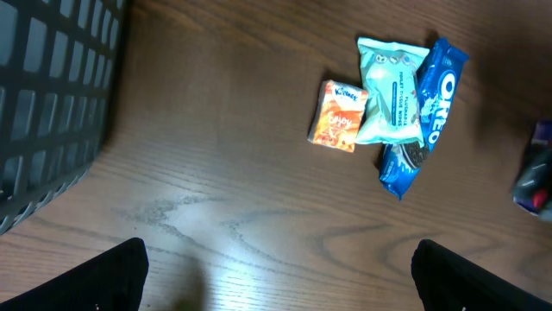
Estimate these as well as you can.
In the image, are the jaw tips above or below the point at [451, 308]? The jaw tips appear above the point at [451, 308] in the image.
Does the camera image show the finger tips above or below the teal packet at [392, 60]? The finger tips appear below the teal packet at [392, 60] in the camera image.
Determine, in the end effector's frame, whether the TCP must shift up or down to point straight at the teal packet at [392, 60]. It's up in the gripper's frame.
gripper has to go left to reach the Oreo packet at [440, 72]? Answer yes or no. No.
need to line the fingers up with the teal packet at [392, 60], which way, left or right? Right, no doubt.
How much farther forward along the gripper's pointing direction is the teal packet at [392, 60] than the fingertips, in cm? Roughly 25.6 centimetres.
